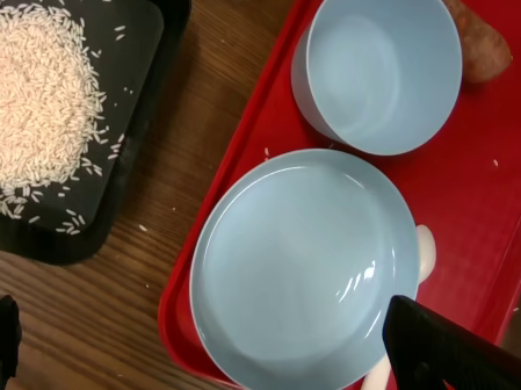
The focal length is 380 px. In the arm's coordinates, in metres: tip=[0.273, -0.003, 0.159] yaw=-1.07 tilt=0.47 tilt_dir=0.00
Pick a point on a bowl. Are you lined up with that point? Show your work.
Bowl: at (378, 52)
Where the gripper would land: (144, 219)
Gap right in the picture ≈ 0.180 m
Gap up in the picture ≈ 0.127 m
Picture right, in the arm's axes = (cos(yaw), sin(yaw)) = (cos(-1.07), sin(-1.07)) = (0.480, -0.877)
Picture up, in the arm's axes = (-sin(yaw), cos(yaw)) = (0.877, 0.480)
Move = gap right × picture right + gap up × picture up = 0.180 × (0.480, -0.877) + 0.127 × (0.877, 0.480) = (0.198, -0.097) m
New position = tip + move = (0.273, -0.003) + (0.198, -0.097) = (0.471, -0.100) m
Length of the move = √(0.198² + (-0.097)²) = 0.220 m
Lined up (within 0.02 m)? 0.220 ≥ 0.02, so no
